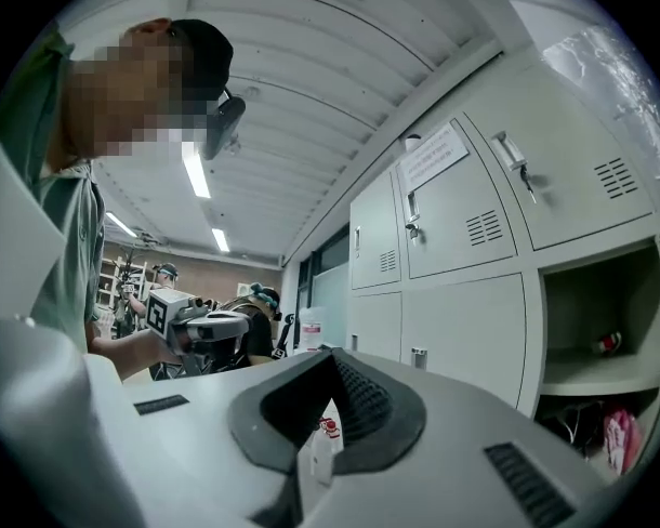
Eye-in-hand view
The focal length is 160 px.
Q1. Of the two, the spot at x=424, y=342 and the spot at x=289, y=119, which is closest to the camera?
A1. spot at x=424, y=342

Q2. Guess how far the spot at x=259, y=141 is from the lens. Answer in metres. Roughly is fine. Digits only.
A2. 1.4

Q3. Give me the depth of the spot at x=381, y=335. Answer in metres. Roughly is fine. Digits only.
A3. 0.5

Q4. How much distance separates the camera from the spot at x=388, y=165? Answer in metres. Roughly is fine. Digits only.
A4. 1.4

Q5. camera to the spot at x=361, y=267 distance pls
Answer in metres. Roughly is fine. Digits only.
A5. 0.6

Q6. Find the depth of the spot at x=353, y=133. Answer in metres. Roughly is fine. Digits only.
A6. 1.4

Q7. I want to know how far the spot at x=289, y=119 is from the spot at x=381, y=335. Answer in metres. Roughly is fine. Digits only.
A7. 1.8

Q8. How far do you reckon the spot at x=259, y=141 is from the spot at x=424, y=342? Answer in metres. Roughly is fine. Digits only.
A8. 2.1

